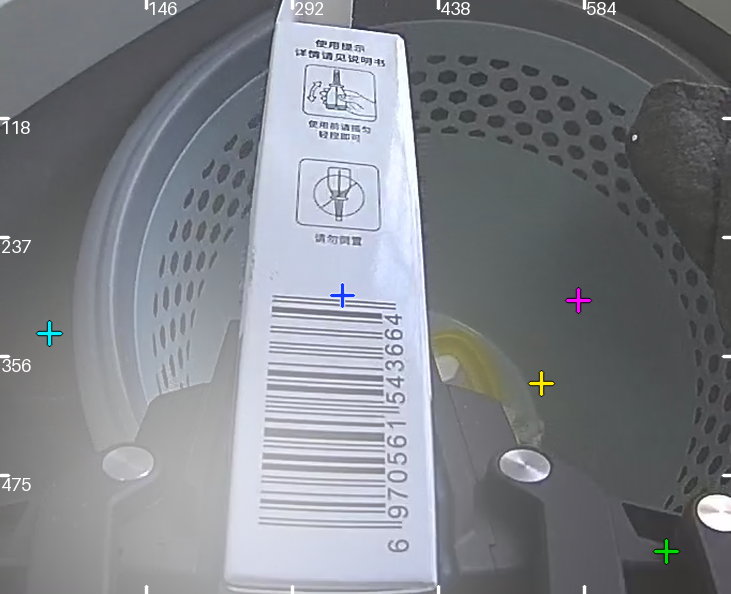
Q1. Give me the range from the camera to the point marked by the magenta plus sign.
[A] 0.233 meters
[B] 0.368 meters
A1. B

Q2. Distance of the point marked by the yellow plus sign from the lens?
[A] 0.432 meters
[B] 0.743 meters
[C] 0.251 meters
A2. A

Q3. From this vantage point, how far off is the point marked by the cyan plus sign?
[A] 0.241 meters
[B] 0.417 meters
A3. A

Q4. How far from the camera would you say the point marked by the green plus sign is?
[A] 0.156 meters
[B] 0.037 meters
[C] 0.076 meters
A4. C

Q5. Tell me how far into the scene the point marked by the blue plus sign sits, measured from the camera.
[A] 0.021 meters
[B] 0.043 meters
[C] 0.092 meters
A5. C

